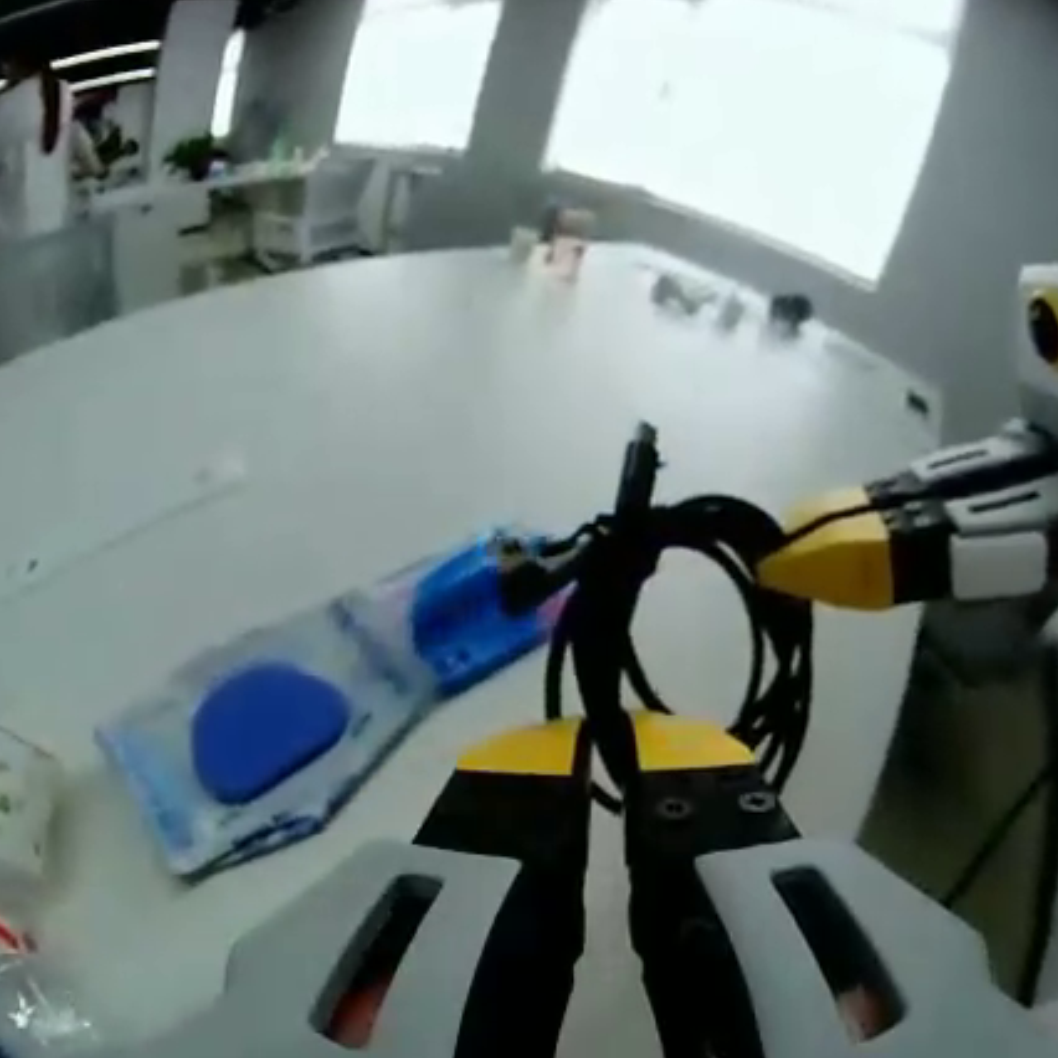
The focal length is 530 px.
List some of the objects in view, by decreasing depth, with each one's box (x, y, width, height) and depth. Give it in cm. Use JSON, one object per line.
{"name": "white chair", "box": [368, 159, 77, 94], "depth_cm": 230.8}
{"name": "white chair", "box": [243, 156, 132, 110], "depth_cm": 212.2}
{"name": "small black object", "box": [770, 293, 45, 37], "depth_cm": 130.1}
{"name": "blue plastic pouch", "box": [97, 531, 462, 348], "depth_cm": 24.0}

